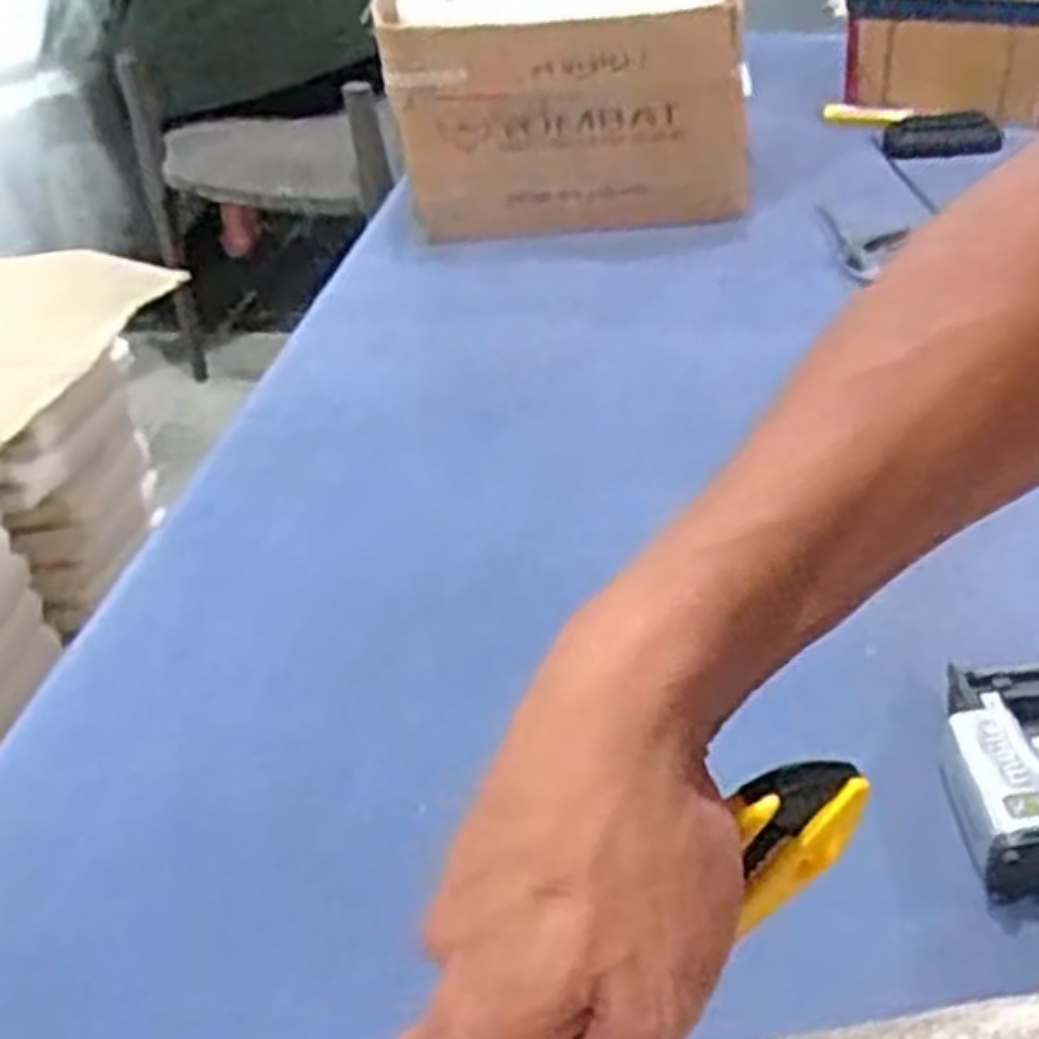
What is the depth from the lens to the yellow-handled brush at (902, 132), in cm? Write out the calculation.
Edges: (822, 119), (1004, 129)
Real size parallel to the image plane ~ 17.4 cm
Size in pixels = sqrt((1004 - 822)**2 + (129 - 119)**2) = 182 px
Focal length ~ 1240 px
Depth = focal length * real size / size in pixels = 1240 * 17.4 / 182 = 118.5 cm
